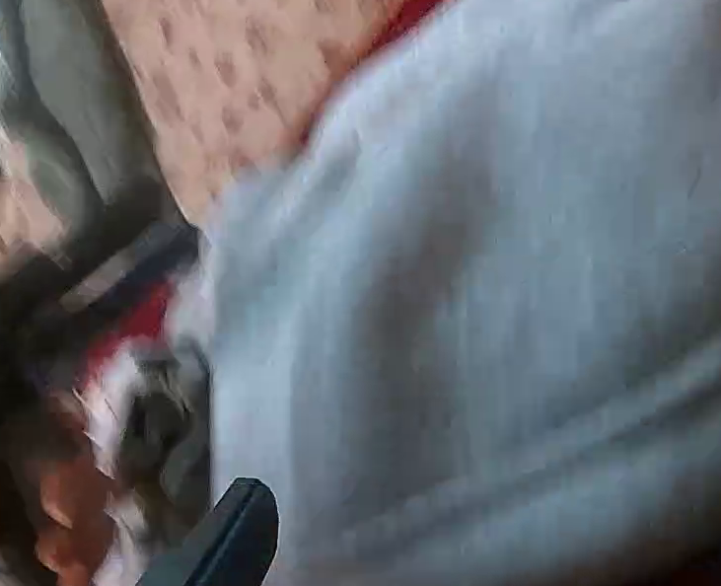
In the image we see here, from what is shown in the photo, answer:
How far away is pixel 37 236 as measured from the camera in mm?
1087

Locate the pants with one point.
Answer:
(598, 192)

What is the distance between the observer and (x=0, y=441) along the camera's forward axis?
0.21m

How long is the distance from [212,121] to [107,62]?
0.599 feet

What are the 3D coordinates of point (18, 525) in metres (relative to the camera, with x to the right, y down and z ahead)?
(-0.143, 0.089, 0.205)

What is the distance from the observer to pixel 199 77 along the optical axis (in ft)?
2.13

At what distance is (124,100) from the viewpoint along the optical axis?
72.8 cm

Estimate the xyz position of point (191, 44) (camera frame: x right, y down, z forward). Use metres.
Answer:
(-0.201, -0.276, 0.632)

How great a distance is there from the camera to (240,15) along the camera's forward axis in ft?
1.88

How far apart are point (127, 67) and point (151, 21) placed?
9.0cm

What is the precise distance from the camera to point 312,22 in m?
0.53

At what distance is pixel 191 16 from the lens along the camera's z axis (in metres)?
0.61

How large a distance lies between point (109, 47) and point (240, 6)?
0.744 ft

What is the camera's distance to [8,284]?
0.17 meters
